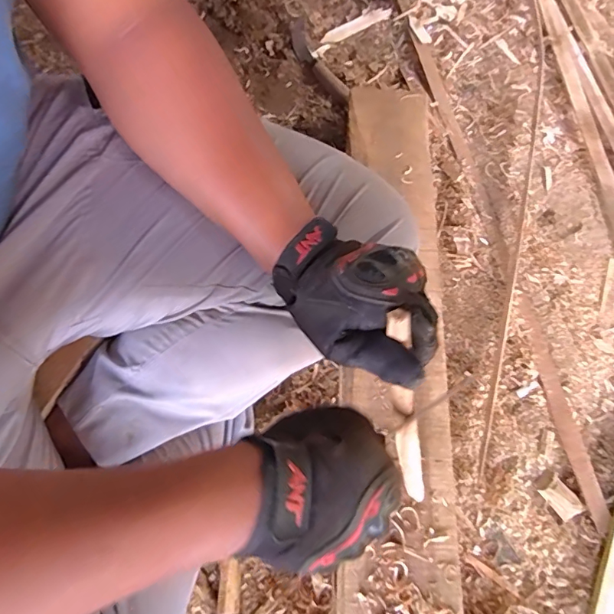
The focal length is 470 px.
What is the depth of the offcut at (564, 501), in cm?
56.5
